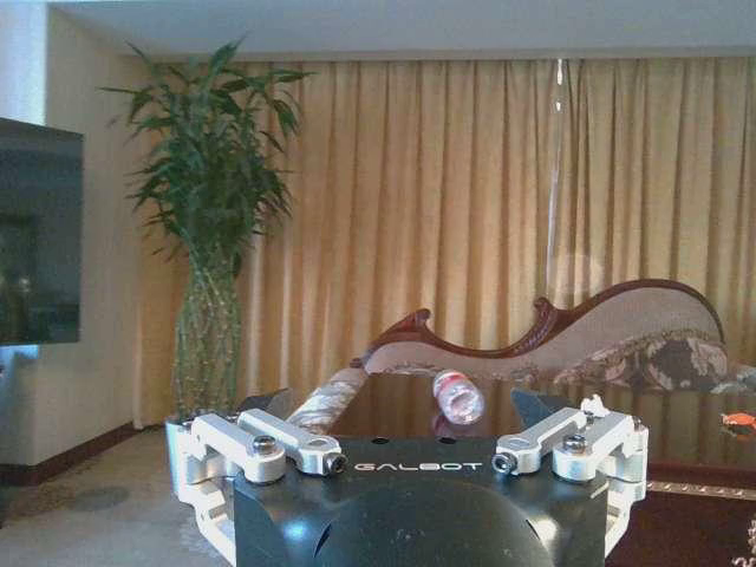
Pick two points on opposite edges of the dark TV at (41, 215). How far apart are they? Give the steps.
Real size ~ 93.2 cm
Opposite edges: (41, 126), (41, 343)
Size in the image = 343 - 126 = 217 px
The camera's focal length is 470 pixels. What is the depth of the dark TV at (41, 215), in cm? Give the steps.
Distance = focal length * real size / size in the image = 470 * 93.2 / 217 = 201.9 cm
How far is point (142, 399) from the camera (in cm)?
290.7
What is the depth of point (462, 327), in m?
2.743
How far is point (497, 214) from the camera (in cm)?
271.9
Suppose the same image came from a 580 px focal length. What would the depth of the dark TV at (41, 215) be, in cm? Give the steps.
Distance = focal length * real size / size in the image = 580 * 93.2 / 217 = 249.1 cm
